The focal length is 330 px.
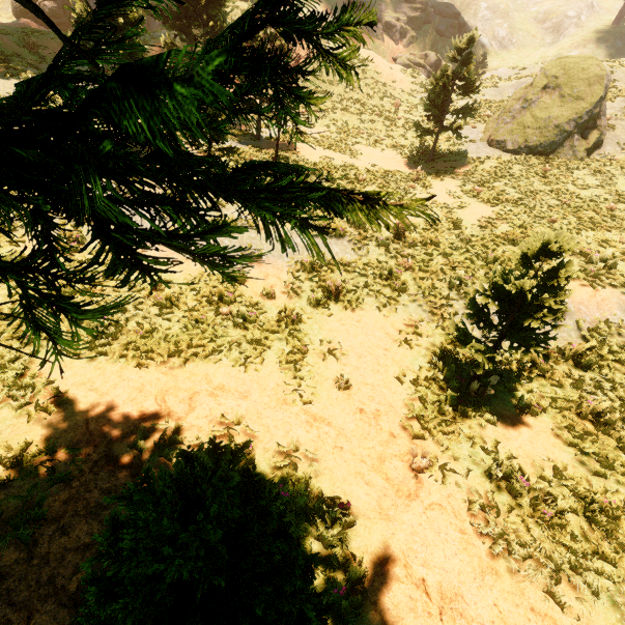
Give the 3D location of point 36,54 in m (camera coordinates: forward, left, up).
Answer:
(19.82, 16.87, 15.78)

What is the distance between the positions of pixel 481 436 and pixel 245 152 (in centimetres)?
1451

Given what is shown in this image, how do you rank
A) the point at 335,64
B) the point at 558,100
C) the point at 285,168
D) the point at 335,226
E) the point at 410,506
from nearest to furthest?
the point at 335,64, the point at 285,168, the point at 410,506, the point at 335,226, the point at 558,100

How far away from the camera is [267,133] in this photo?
19831 mm

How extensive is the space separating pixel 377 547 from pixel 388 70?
105 ft

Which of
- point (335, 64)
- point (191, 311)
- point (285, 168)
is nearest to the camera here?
point (335, 64)

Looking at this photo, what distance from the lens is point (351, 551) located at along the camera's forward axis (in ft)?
14.9

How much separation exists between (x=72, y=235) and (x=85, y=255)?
1076mm

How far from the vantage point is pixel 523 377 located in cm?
774

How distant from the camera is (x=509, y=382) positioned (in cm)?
749

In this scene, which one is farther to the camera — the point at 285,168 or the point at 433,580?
the point at 433,580

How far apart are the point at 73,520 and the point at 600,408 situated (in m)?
9.37

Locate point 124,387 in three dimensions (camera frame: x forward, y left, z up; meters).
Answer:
(6.45, 3.66, -1.45)

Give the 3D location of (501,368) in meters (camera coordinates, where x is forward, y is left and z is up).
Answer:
(7.94, -4.47, -1.32)

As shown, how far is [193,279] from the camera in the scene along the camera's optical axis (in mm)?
9571

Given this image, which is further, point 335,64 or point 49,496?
point 49,496

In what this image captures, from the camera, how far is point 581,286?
9.40 m

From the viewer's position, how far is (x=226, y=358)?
7525mm

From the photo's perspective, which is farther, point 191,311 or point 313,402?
point 191,311

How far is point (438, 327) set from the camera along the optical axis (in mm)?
9134

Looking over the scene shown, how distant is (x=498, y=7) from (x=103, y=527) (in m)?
65.5

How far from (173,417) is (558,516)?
21.6 feet

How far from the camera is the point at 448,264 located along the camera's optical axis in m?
10.7
